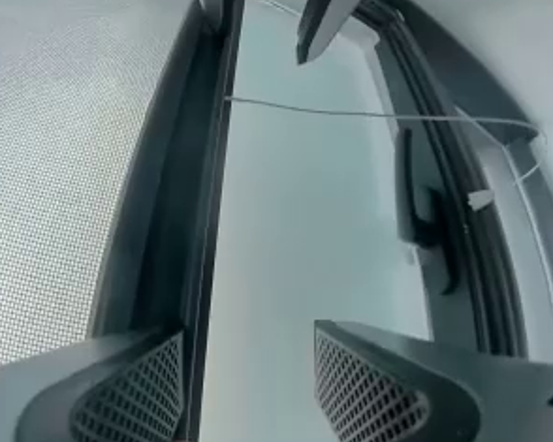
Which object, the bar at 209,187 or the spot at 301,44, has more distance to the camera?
The spot at 301,44
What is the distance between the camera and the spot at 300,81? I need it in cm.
About 32.5cm
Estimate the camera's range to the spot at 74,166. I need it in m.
About 0.163m
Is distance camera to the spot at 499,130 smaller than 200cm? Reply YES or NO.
YES
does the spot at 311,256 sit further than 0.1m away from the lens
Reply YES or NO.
YES
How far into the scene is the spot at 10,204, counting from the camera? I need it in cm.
About 13.4cm
